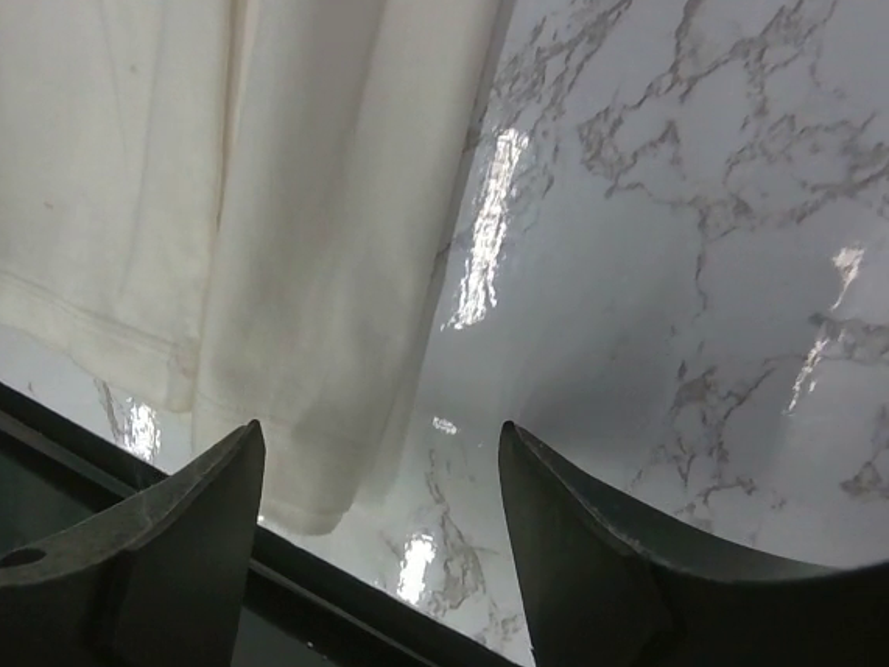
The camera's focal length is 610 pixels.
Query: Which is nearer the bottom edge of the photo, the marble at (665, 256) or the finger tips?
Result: The finger tips are closer to the bottom edge than the marble at (665, 256).
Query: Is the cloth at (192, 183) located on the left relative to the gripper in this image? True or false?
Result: true
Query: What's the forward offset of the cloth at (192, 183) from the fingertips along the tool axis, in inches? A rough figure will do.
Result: The cloth at (192, 183): 3 in.
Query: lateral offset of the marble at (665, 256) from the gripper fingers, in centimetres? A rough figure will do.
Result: 6 cm to the right or so.
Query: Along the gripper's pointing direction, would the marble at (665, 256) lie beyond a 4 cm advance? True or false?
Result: false
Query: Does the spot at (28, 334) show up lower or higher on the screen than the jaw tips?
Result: The spot at (28, 334) is higher in the camera image.
